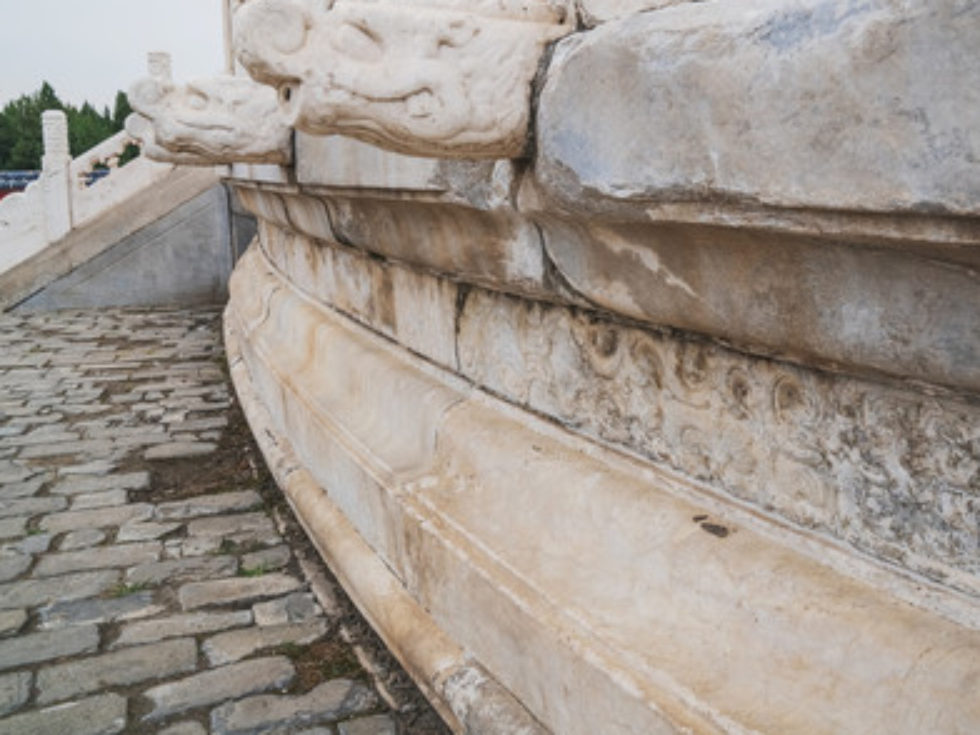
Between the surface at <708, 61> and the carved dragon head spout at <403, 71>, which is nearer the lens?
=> surface at <708, 61>
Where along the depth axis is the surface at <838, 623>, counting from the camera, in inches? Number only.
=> 66.3
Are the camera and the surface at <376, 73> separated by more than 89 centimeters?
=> yes
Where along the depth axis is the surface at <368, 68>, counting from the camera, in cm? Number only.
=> 183.1
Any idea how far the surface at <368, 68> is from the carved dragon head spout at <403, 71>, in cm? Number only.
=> 6.3
